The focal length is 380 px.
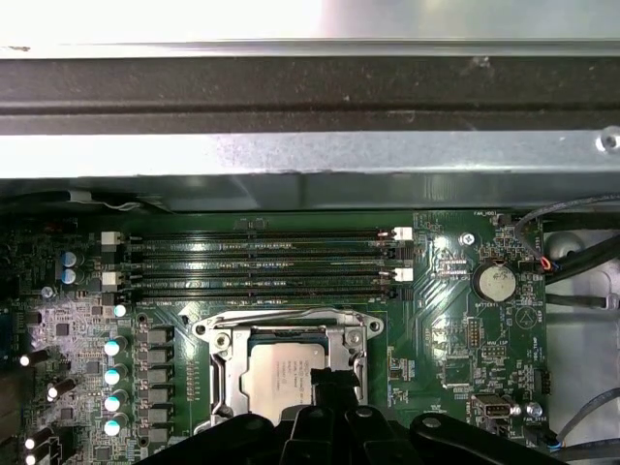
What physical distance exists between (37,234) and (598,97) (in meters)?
0.24

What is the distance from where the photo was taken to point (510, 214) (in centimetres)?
20.5

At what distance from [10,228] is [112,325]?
0.08m

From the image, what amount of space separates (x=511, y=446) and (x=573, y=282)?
6.99 inches

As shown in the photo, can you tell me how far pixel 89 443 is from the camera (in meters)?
0.20

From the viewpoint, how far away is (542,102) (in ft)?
0.20

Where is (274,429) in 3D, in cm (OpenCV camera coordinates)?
(-1.0, 5.4, 10.8)

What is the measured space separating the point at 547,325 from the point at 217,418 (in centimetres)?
19.7

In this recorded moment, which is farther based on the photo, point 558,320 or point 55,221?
point 558,320

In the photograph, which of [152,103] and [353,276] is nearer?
[152,103]

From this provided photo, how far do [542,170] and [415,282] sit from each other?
15.3cm

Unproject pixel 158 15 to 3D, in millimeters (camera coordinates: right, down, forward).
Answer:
(-91, -133, 229)

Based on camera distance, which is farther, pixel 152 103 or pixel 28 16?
pixel 28 16

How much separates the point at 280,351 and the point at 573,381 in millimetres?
175

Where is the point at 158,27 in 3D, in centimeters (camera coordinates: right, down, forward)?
(-9.1, -12.7, 22.9)

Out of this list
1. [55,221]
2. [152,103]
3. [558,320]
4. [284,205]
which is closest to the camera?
[152,103]

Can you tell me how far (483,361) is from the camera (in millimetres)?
209

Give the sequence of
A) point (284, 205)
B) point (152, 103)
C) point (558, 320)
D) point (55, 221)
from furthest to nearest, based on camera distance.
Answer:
point (558, 320) → point (55, 221) → point (284, 205) → point (152, 103)

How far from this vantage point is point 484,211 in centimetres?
20.8

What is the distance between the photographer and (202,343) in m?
0.21

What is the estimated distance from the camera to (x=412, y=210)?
211 mm

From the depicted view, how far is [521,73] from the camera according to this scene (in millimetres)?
60

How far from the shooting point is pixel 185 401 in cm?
20.5
